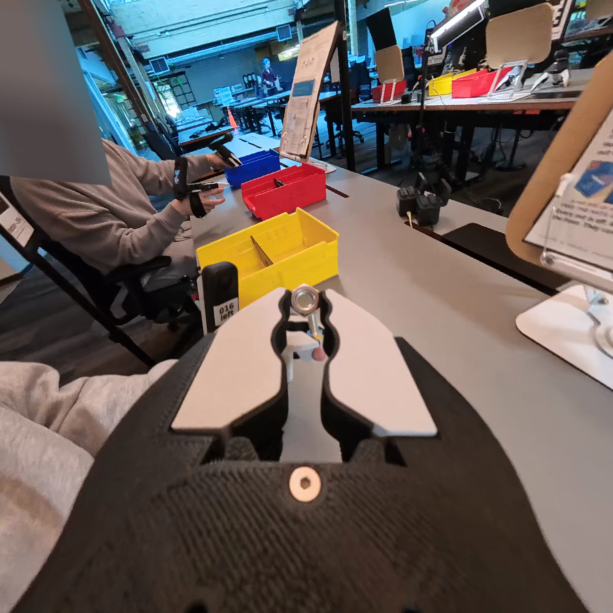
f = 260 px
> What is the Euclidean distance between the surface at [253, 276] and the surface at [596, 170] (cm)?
46.9
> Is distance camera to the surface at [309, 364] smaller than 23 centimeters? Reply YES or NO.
NO
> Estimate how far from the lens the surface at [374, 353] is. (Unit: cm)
8.8
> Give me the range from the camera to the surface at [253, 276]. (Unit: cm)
49.1
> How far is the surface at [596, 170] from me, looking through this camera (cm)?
26.8
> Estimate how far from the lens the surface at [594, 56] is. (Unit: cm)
240.3
